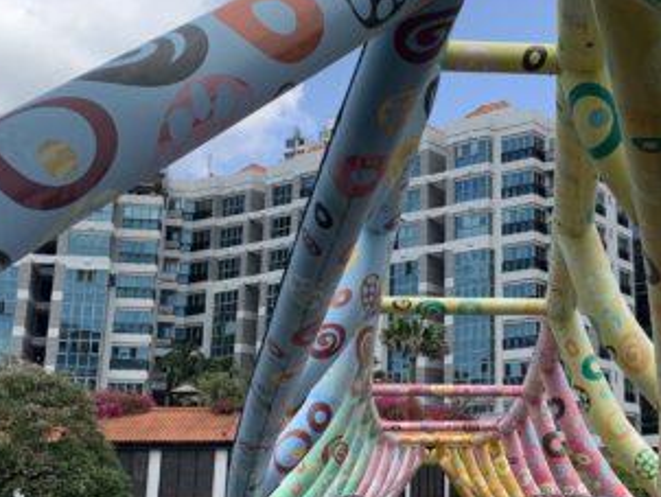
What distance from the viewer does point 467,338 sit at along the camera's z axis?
201ft

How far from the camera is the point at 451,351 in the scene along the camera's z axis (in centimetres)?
6162

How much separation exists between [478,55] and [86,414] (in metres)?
26.8

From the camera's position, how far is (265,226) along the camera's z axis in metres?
74.4

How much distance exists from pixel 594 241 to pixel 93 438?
84.1 feet

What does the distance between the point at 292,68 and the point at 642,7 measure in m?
4.13

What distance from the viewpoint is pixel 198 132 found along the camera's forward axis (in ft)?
21.2

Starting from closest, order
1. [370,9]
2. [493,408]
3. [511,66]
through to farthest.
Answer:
1. [370,9]
2. [511,66]
3. [493,408]

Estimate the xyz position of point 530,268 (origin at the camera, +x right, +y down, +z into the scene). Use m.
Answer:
(11.19, 1.12, 60.14)

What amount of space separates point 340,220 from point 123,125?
15.6 ft

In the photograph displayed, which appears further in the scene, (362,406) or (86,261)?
(86,261)

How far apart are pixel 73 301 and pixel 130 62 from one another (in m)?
61.8

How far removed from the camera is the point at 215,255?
248ft

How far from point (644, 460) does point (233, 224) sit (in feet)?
192

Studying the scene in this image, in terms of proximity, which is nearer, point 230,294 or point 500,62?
point 500,62

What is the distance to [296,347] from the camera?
12.2m

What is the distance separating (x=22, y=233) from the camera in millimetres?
5635

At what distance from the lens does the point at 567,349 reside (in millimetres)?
21552

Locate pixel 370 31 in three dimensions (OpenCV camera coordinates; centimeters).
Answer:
(29, -154, 772)

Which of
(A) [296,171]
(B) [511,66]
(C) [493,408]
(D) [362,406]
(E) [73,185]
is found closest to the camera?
(E) [73,185]

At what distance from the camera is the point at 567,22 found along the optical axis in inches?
537

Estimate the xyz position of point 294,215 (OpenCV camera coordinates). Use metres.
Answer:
(-2.28, -2.18, 72.43)

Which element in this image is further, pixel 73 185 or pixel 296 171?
pixel 296 171
